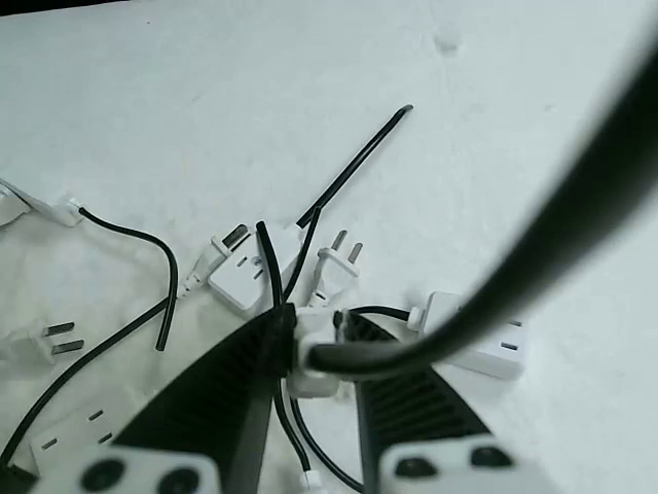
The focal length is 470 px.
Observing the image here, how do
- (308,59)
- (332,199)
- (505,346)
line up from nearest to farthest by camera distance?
(505,346), (332,199), (308,59)

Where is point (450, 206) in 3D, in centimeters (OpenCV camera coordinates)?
(7.2, -2.0, 26.6)

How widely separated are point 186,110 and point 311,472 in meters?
0.245

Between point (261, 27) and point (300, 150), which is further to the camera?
point (261, 27)

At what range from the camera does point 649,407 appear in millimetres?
206

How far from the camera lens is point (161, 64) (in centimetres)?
35.2

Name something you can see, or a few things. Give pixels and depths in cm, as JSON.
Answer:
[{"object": "corded plug", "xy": [313, 386], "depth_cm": 11.9}]

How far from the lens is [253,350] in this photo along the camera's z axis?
0.110 meters

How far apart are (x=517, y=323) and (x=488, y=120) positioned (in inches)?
5.42

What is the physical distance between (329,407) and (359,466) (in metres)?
0.028

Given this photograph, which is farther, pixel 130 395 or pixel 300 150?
pixel 300 150

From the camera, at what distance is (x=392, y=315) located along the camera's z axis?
23.3 cm

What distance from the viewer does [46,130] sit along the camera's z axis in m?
0.337

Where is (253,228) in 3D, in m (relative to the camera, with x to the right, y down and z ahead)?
(-0.041, -0.007, 0.273)

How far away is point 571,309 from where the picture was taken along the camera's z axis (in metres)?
0.230

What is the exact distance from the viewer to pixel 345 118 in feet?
1.003

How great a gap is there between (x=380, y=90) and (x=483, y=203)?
10.8 cm

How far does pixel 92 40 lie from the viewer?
37.7cm
